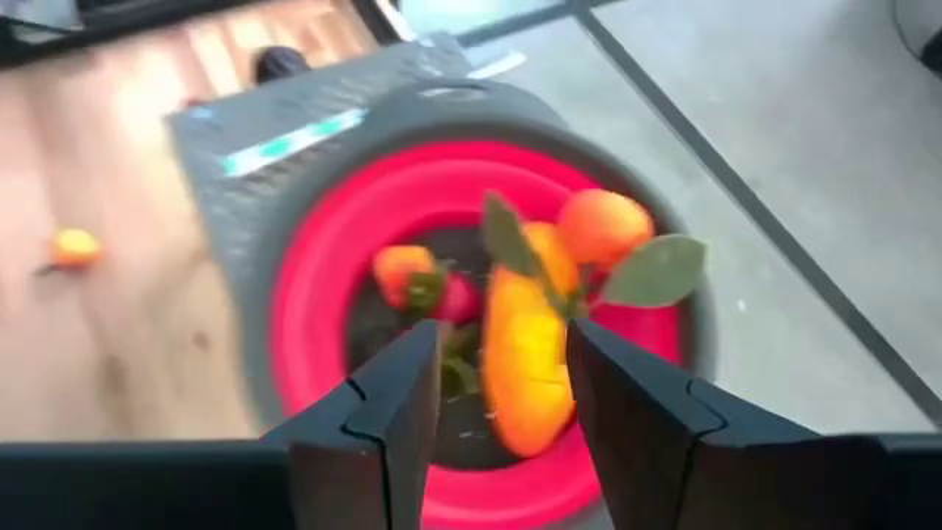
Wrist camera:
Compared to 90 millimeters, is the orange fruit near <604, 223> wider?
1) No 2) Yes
1

